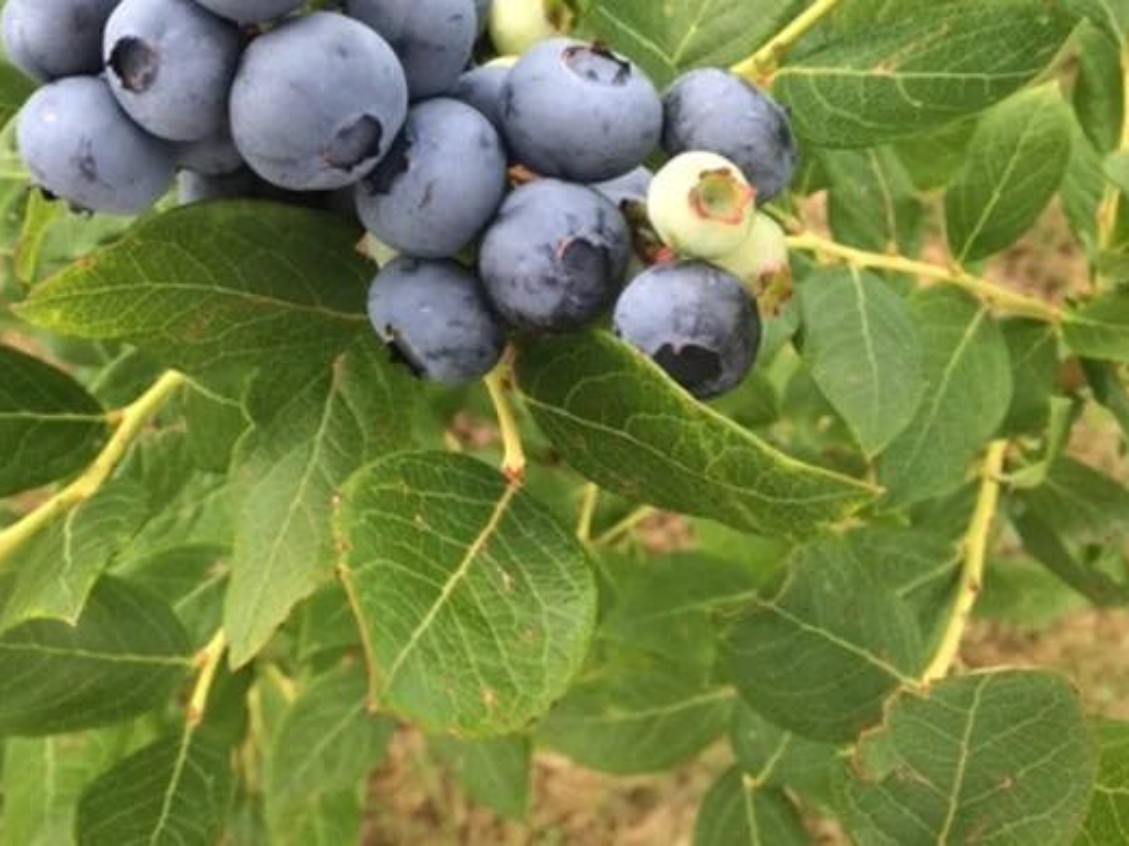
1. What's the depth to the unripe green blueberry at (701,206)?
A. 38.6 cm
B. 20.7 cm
B.
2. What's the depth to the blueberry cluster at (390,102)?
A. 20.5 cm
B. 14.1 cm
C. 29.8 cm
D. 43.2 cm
A.
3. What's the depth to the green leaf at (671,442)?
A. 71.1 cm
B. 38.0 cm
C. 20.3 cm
C.
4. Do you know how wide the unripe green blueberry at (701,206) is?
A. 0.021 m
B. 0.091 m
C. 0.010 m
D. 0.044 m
C.
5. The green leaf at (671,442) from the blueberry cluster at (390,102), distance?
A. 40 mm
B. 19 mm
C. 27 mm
A.
